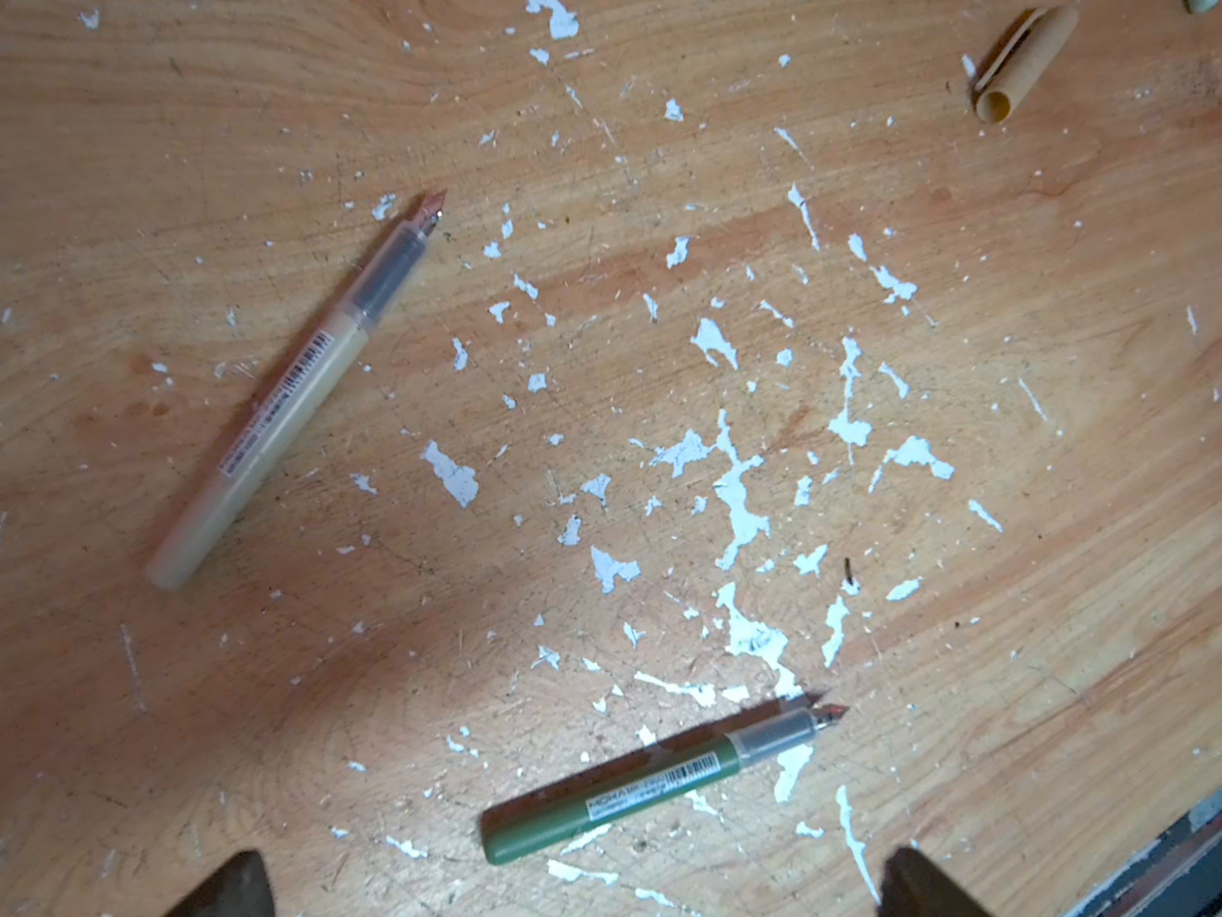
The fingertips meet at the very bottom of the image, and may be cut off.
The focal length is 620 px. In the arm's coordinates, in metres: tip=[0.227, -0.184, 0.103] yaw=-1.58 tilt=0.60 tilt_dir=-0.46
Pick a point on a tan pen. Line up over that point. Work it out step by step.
Tan pen: pixel (283, 411)
Spot straight below the gripper: (475, 733)
Gap right in the image ≈ -0.053 m
Gap up in the image ≈ 0.084 m
Image right, in the arm's axes = (cos(yaw), sin(yaw)) = (cos(-1.58), sin(-1.58)) = (-0.009, -1.000)
Image up, in the arm's axes = (-sin(yaw), cos(yaw)) = (1.000, -0.009)
Move = gap right × image right + gap up × image up = -0.053 × (-0.009, -1.000) + 0.084 × (1.000, -0.009) = (0.084, 0.052) m
New position = tip + move = (0.227, -0.184) + (0.084, 0.052) = (0.311, -0.132) m
Length of the move = √(0.084² + 0.052²) = 0.099 m
Lined up to begin with (within 0.02 m)? 0.099 ≥ 0.02, so no
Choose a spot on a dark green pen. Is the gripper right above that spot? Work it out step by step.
Dark green pen: pixel (684, 769)
Spot straight below the gripper: (475, 733)
Gap right in the image ≈ 0.061 m
Gap up in the image ≈ -0.011 m
Image right, in the arm's axes = (cos(yaw), sin(yaw)) = (cos(-1.58), sin(-1.58)) = (-0.009, -1.000)
Image up, in the arm's axes = (-sin(yaw), cos(yaw)) = (1.000, -0.009)
Move = gap right × image right + gap up × image up = 0.061 × (-0.009, -1.000) + (-0.011) × (1.000, -0.009) = (-0.012, -0.061) m
New position = tip + move = (0.227, -0.184) + (-0.012, -0.061) = (0.215, -0.245) m
Length of the move = √((-0.012)² + (-0.061)²) = 0.062 m
Lined up (within 0.02 m)? 0.062 ≥ 0.02, so no
